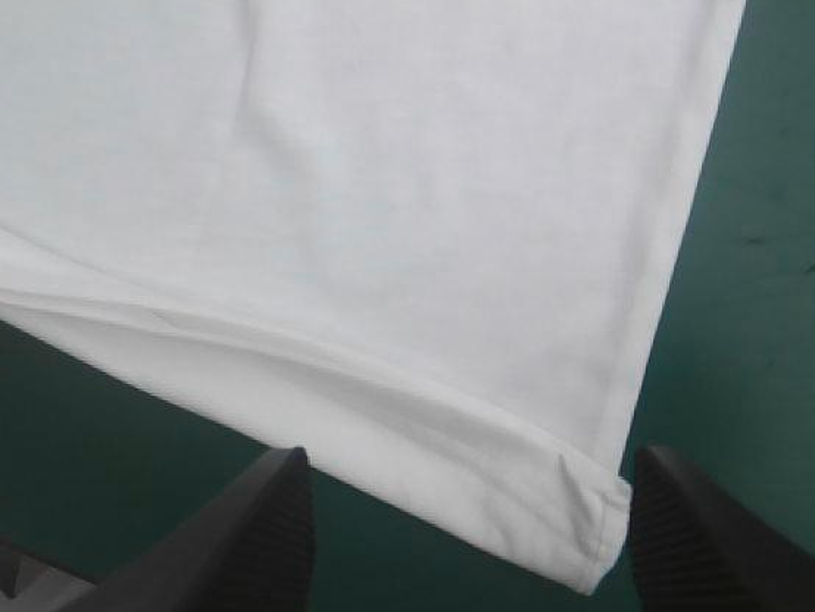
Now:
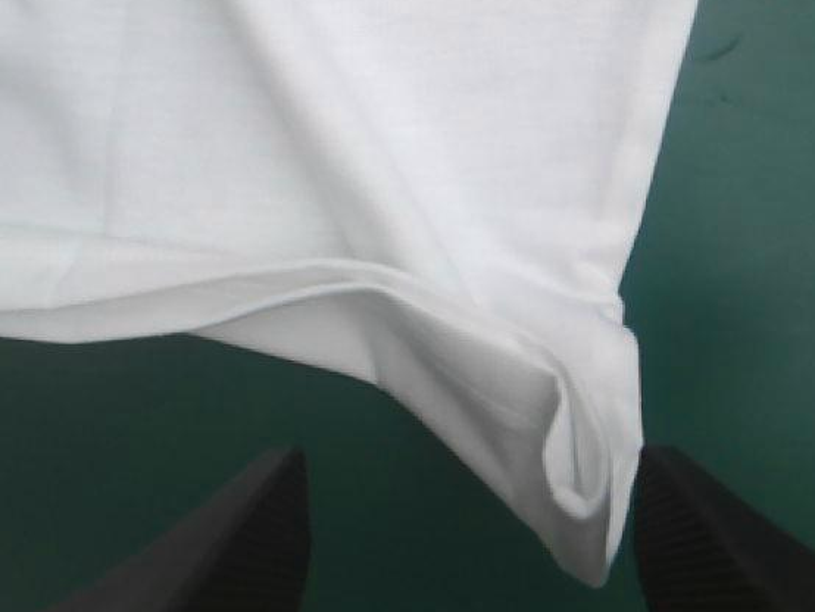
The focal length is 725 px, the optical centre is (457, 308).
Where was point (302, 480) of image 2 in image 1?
on the gripper
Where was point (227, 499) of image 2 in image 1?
on the gripper
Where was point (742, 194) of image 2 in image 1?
out of view
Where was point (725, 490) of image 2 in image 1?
on the gripper
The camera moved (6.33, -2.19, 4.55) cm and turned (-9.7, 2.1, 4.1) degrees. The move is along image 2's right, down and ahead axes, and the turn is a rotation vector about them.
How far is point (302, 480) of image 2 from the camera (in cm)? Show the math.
Match in image 1: it moves with the camera, so can't triangulate
Depth by eye ≈ 12.0 cm
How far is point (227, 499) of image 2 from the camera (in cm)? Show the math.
Match in image 1: it moves with the camera, so can't triangulate
Depth by eye ≈ 9.9 cm
